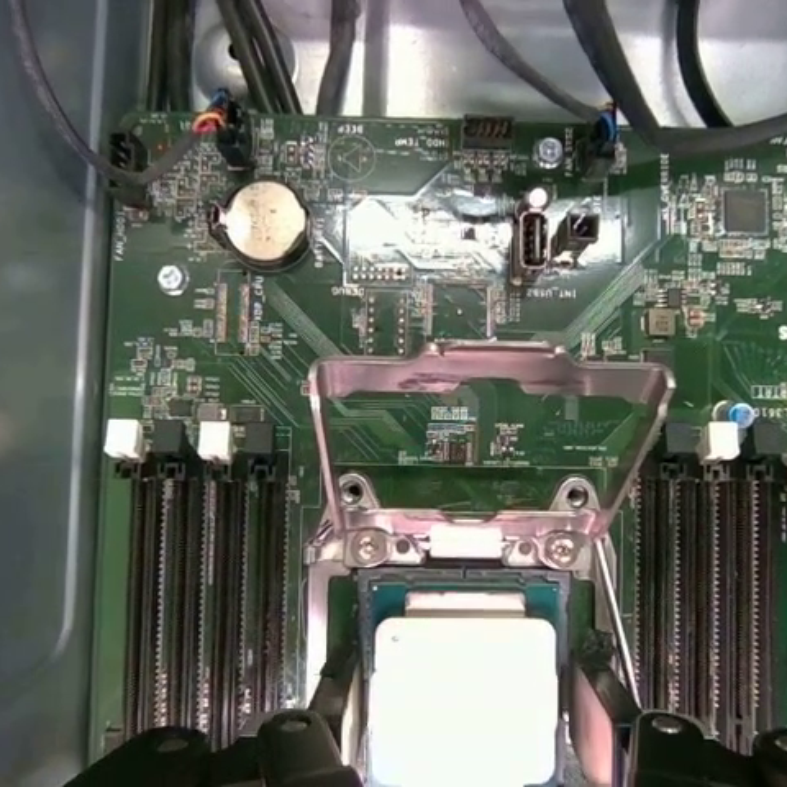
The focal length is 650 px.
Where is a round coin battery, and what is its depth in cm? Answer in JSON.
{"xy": [264, 222], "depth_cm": 16.1}
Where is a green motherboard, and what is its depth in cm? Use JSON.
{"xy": [725, 295], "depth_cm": 16.8}
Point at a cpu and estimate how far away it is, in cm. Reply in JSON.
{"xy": [463, 699], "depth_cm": 14.8}
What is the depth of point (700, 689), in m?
0.160
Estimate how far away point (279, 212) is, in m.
0.161
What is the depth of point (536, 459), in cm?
16.5
